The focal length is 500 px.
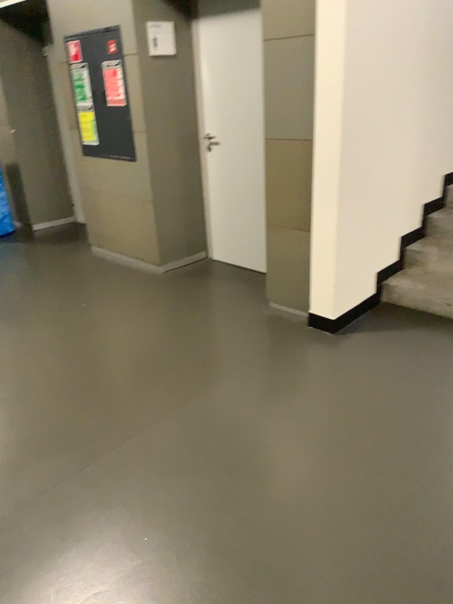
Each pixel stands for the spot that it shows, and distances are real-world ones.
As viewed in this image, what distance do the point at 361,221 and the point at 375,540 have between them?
168 cm

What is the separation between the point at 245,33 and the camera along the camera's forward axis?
11.2 feet

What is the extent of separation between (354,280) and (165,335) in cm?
116

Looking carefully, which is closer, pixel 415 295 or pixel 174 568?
pixel 174 568

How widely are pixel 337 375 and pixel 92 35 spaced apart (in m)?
3.11

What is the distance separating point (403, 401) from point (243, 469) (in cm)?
85

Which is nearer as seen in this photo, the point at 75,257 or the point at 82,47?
the point at 82,47

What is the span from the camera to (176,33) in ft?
11.5

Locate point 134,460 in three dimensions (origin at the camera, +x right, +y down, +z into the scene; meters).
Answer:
(-0.37, 0.67, 2.03)

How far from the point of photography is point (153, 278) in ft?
12.8

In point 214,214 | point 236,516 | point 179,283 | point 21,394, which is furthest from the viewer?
point 214,214

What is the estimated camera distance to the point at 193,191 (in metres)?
3.99

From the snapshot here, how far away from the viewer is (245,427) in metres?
2.19

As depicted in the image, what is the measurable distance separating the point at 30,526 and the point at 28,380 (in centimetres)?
100

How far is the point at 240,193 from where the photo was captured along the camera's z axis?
389 cm

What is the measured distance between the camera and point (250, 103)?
140 inches

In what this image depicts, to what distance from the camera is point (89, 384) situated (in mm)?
2551

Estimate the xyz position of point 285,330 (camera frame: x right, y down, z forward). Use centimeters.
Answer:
(36, 21, 300)

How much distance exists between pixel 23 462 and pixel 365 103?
2.30 metres

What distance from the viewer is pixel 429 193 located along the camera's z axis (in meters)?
3.40

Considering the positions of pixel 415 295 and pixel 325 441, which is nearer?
pixel 325 441

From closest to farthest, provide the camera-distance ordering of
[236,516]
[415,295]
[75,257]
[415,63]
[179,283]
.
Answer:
1. [236,516]
2. [415,63]
3. [415,295]
4. [179,283]
5. [75,257]

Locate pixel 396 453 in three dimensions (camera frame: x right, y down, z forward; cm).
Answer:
(68, 63, 200)
